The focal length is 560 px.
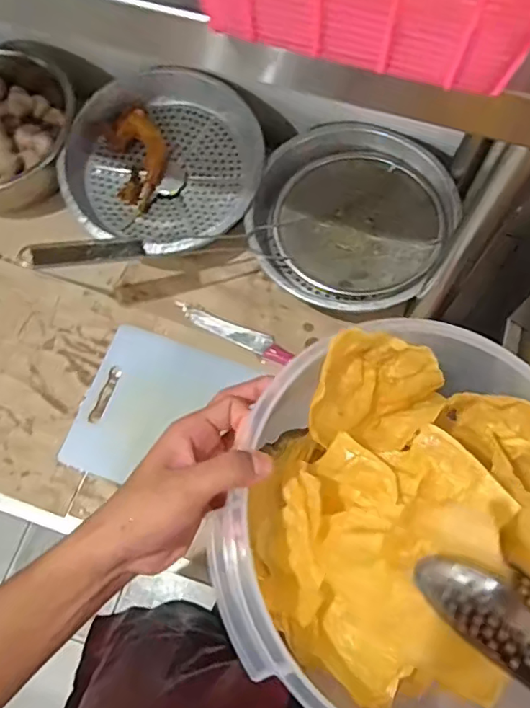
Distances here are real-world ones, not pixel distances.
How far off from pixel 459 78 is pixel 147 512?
310mm

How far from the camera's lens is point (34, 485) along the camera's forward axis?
2.222 feet

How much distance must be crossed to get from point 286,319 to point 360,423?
327 mm

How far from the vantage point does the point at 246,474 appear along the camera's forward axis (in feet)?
1.119

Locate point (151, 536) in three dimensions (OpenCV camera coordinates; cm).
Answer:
(-6.8, 11.0, 33.8)

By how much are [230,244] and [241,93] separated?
0.660ft

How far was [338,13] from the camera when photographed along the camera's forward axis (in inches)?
11.63

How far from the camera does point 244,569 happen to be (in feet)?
1.119

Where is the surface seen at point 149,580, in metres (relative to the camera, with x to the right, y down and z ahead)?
(-0.290, 0.569, 1.406)

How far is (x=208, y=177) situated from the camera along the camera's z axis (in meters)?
0.767

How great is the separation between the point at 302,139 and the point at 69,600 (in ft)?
2.000

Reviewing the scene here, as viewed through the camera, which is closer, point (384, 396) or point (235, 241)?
point (384, 396)

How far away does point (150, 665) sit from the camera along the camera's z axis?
58.4 cm

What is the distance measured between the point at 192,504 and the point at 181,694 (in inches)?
10.99

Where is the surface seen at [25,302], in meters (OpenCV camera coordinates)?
(-0.320, -0.069, 0.748)

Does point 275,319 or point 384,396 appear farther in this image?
point 275,319

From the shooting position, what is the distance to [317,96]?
77.7 cm

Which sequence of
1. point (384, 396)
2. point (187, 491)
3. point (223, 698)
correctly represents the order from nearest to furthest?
point (187, 491), point (384, 396), point (223, 698)

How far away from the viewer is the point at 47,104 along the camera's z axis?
814 mm

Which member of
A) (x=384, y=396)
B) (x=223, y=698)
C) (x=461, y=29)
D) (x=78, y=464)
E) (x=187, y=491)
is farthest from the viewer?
(x=78, y=464)

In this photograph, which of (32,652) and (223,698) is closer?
(32,652)

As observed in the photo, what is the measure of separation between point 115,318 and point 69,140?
24.1 centimetres

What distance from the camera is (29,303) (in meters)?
0.747
